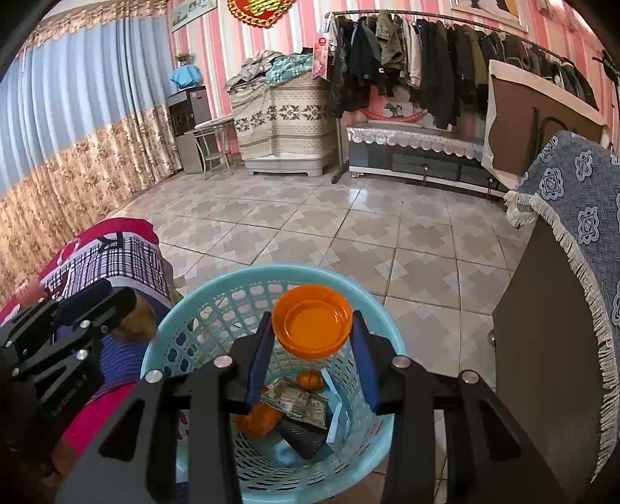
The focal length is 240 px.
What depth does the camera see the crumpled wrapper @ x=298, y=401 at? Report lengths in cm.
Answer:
31.0
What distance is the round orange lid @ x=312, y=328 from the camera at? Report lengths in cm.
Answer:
11.9
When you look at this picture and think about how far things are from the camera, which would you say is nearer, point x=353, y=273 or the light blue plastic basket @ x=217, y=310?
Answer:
light blue plastic basket @ x=217, y=310
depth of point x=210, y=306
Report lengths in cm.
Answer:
26.2
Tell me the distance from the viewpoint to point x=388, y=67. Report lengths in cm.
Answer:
112.7
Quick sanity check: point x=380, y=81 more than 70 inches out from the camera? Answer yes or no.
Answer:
No.
